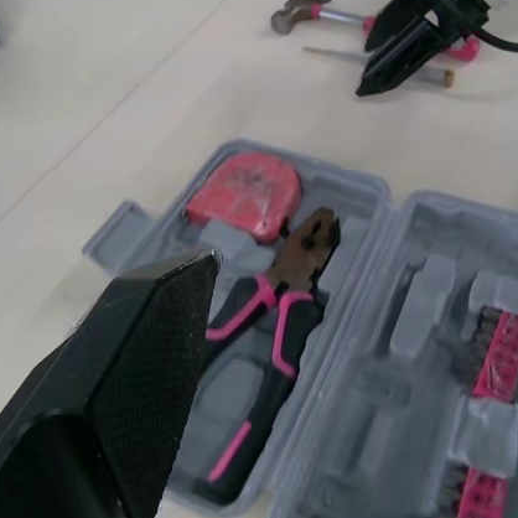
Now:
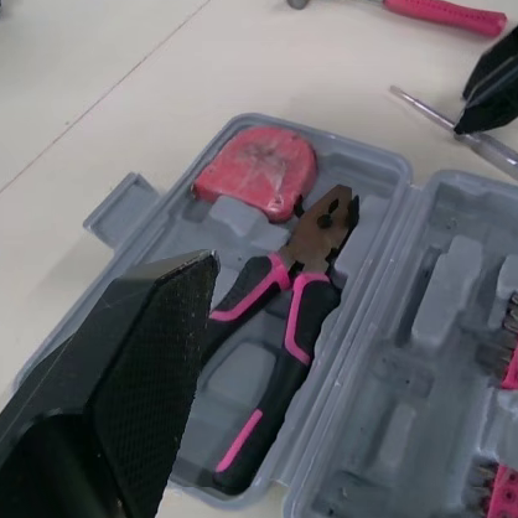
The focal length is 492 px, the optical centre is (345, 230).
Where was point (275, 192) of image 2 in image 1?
[262, 215]
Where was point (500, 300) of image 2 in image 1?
[471, 314]
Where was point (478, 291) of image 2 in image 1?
[452, 306]
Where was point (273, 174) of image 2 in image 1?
[260, 197]
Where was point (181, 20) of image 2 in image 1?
[171, 47]
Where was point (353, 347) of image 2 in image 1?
[335, 361]
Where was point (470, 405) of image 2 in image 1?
[444, 413]
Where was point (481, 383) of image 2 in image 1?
[454, 392]
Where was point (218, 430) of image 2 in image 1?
[211, 441]
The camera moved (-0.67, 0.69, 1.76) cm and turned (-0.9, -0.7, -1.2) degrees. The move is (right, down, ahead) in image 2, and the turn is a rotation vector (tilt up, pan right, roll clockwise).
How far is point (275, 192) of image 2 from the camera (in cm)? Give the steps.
Same point in image 1: (262, 215)
Lens distortion: small
Without the rotation = (262, 215) rotated by (0.9, 0.7, 1.2) degrees = (269, 206)
Parallax in y = 206 - 192 = 14 px
Pixels from centre = 206 - 230 = -24 px
Depth = (focal length × move down - pixels from centre × move ahead) / parallax = (492 × 0.69 - (-24) × 1.76) / 14 = (339.48 - (-42.24)) / 14 = 381.72 / 14 = 27.3 cm
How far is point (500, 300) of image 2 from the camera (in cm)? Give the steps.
Same point in image 1: (471, 314)
Lens distortion: small
Without the rotation = (471, 314) rotated by (0.9, 0.7, 1.2) degrees = (475, 309)
Parallax in x = 475 - 500 = -25 px
Pixels from centre = 475 - 345 = 130 px
Depth = (focal length × move right - pixels from centre × move ahead) / parallax = (492 × (-0.67) - 130 × 1.76) / (-25) = (-329.64 - 228.8) / (-25) = -558.44 / (-25) = 22.3 cm
